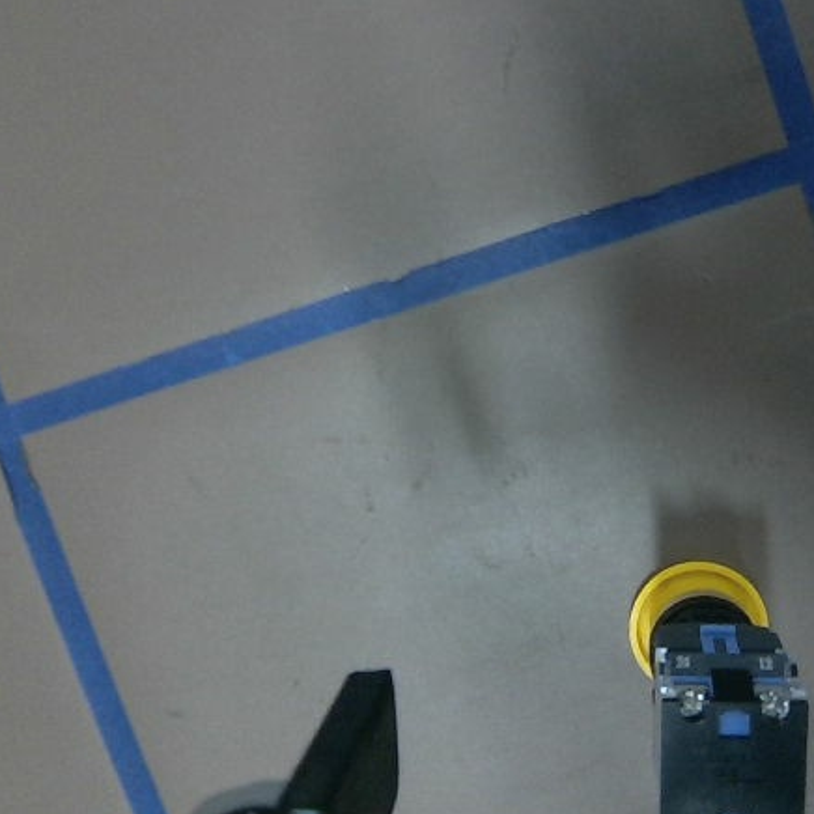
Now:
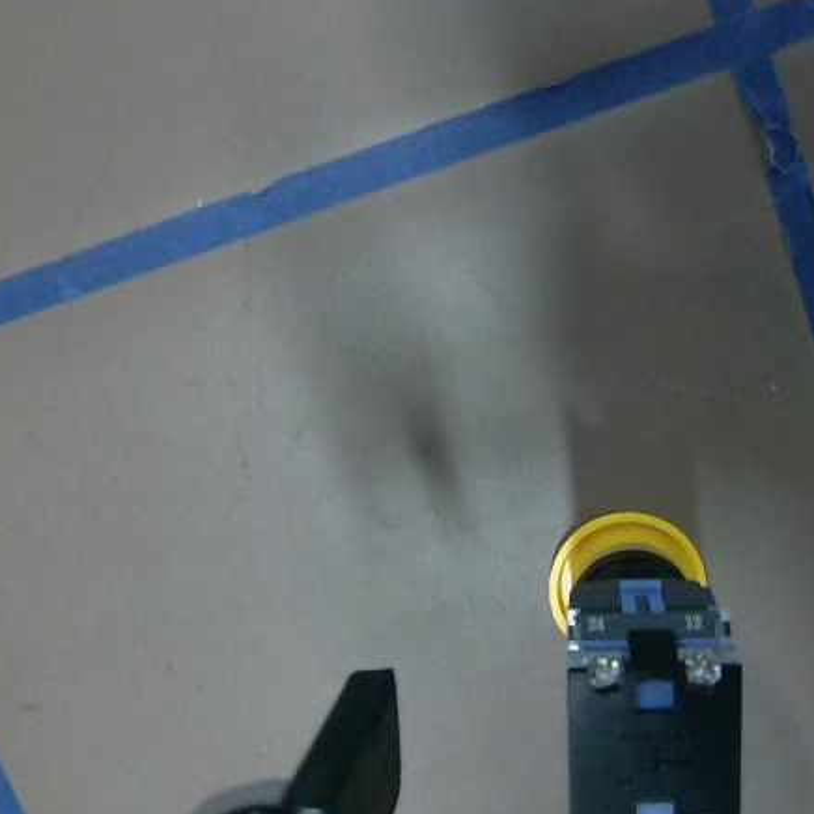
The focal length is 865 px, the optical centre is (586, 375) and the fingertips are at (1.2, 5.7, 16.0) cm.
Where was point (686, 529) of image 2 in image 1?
[752, 579]
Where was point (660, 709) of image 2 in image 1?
[739, 736]
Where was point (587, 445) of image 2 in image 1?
[667, 504]
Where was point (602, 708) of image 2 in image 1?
[689, 733]
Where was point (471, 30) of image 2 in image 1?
[580, 149]
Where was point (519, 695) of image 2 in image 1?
[600, 719]
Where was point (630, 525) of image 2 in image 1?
[702, 573]
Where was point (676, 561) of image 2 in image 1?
[744, 607]
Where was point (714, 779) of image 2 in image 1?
[782, 798]
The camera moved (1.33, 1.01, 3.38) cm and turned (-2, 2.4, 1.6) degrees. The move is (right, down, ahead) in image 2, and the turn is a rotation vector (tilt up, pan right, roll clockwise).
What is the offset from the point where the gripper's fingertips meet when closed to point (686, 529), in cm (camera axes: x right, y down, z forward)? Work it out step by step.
Same point in image 1: (752, 579)
Lens distortion: small
Corrected for the turn = (752, 579) rotated by (2, -2.4, -1.6) degrees = (719, 542)
Parallax in x = 719 - 686 = 33 px
Pixels from centre = 719 - 586 = 133 px
Depth = (focal length * move right - pixels from centre * move ahead) / parallax = (865 * 1.33 - 133 * 3.38) / 33 = (1150.45 - 449.54) / 33 = 700.91 / 33 = 21.2 cm
Right of the camera = (x - centre x) * depth / focal length = (686 - 586) * 21.2 / 865 = 2.5 cm
Down from the camera = (y - centre y) * depth / focal length = (529 - 375) * 21.2 / 865 = 3.8 cm
Offset = (right, down, depth) - fingertips = (2.5, 3.8, 21.2) - (1.2, 5.7, 16.0) = (1.3, -1.9, 5.2) cm
Would the fingertips close on that exact spot? no
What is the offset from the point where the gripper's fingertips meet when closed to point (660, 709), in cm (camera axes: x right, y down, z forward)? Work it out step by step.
Same point in image 1: (739, 736)
Lens distortion: small
Corrected for the turn = (739, 736) rotated by (2, -2.4, -1.6) degrees = (709, 695)
Parallax in x = 709 - 660 = 49 px
Pixels from centre = 709 - 586 = 123 px
Depth = (focal length * move right - pixels from centre * move ahead) / parallax = (865 * 1.33 - 123 * 3.38) / 49 = (1150.45 - 415.74) / 49 = 734.71 / 49 = 15.0 cm
Right of the camera = (x - centre x) * depth / focal length = (660 - 586) * 15.0 / 865 = 1.3 cm
Down from the camera = (y - centre y) * depth / focal length = (709 - 375) * 15.0 / 865 = 5.8 cm
Offset = (right, down, depth) - fingertips = (1.3, 5.8, 15.0) - (1.2, 5.7, 16.0) = (0.1, 0.1, -1.0) cm
Would the fingertips close on that exact spot? yes
